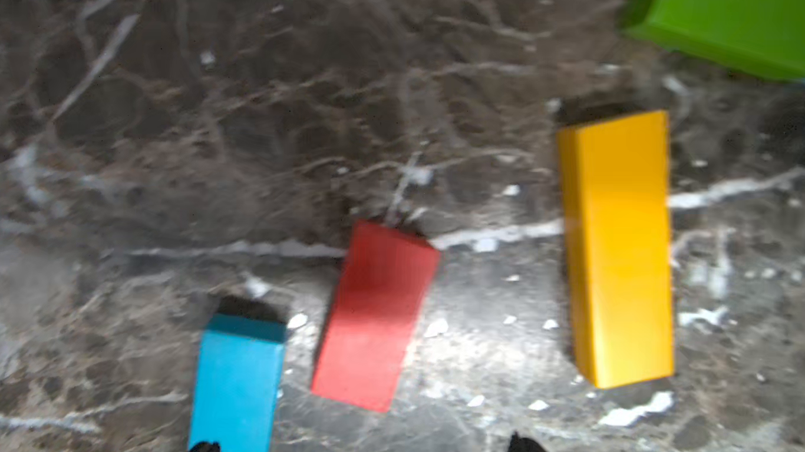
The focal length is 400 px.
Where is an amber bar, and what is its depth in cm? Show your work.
Position in the image: (616, 250)
Edges: (612, 119), (630, 384)
Apparent size = sqrt((630 - 612)^2 + (384 - 119)^2) = 266 px
Physical size: about 9.0 cm
Depth = focal length * physical size / apparent size = 400 * 9.0 / 266 = 13.5 cm
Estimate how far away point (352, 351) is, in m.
0.141
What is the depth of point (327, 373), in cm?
14.3
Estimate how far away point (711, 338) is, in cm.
16.0
